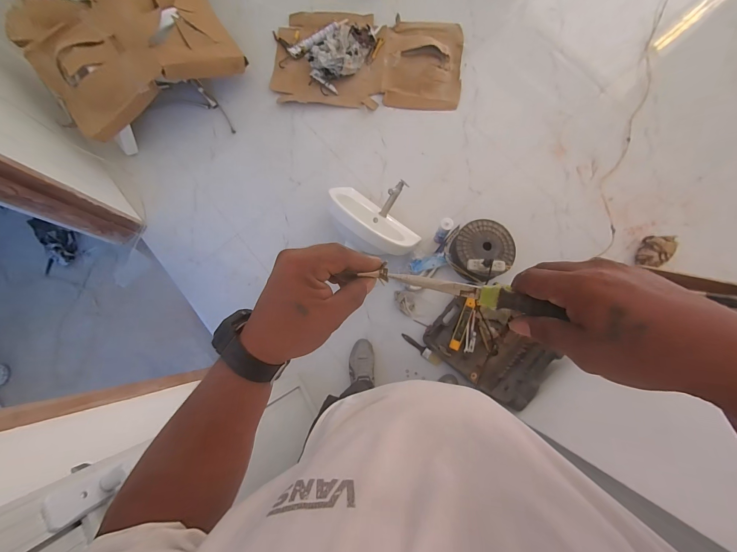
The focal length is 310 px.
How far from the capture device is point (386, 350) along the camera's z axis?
1398mm

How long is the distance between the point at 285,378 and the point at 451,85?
170.5 centimetres

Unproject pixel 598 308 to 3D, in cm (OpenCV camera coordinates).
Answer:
(15.3, 2.2, 20.8)

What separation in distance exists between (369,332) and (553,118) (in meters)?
1.502

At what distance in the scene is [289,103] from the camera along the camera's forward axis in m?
1.673

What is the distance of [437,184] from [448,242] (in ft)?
0.969

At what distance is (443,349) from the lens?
1335 millimetres

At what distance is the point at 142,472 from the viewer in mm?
283

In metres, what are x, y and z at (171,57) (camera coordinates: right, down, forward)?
(-0.893, -0.992, 1.413)

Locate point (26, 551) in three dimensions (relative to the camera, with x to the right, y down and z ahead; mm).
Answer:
(-338, 273, 308)

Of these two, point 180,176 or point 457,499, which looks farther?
point 180,176

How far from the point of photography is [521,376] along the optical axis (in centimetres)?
108.0

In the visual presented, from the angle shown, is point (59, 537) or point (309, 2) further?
point (309, 2)

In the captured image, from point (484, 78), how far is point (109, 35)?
1.866 meters

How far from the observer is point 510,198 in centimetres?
152.7

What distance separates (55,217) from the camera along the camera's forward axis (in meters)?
1.212

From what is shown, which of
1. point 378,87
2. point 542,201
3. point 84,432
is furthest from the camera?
point 378,87

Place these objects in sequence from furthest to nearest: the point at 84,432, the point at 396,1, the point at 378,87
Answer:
the point at 396,1 → the point at 378,87 → the point at 84,432

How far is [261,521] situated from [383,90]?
1.867m

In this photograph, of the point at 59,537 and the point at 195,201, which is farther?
the point at 195,201

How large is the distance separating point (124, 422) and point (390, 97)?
1.725 meters

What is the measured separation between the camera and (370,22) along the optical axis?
5.927ft

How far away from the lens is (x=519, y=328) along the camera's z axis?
0.262 meters
